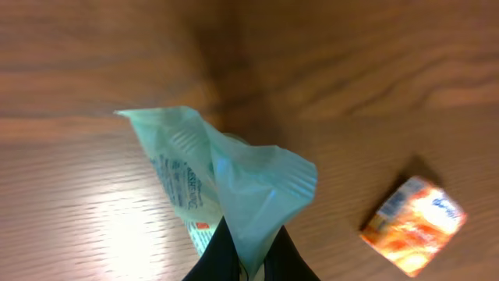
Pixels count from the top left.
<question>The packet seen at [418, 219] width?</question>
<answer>7 centimeters</answer>
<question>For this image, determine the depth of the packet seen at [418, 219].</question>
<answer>21 centimeters</answer>
